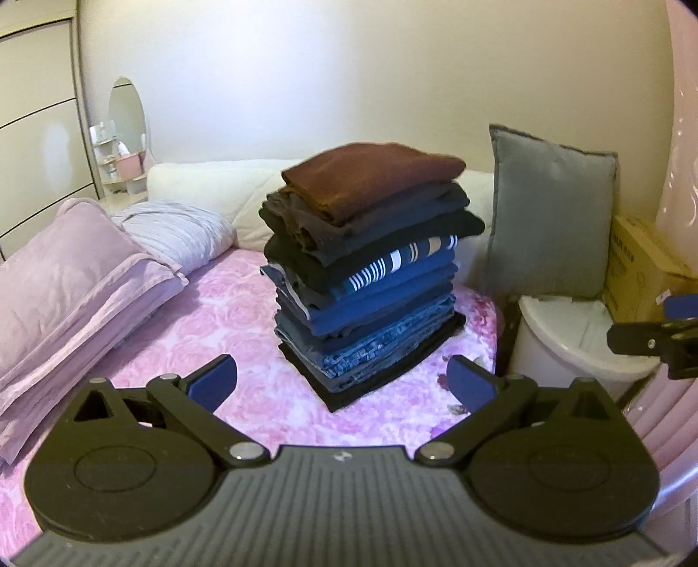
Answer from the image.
- Distance from camera: which is greater, the pink bed at (227, 332) or the brown garment at (371, 179)?
- the pink bed
- Camera-to-spot at pixel (329, 333) range?
- approximately 20.9in
- How far away from the viewer does the spot at pixel (473, 373) sit?
- approximately 4.3in
- I want the depth gap: how far behind the spot at pixel (402, 276) is the spot at pixel (111, 238)?
- approximately 5.1in
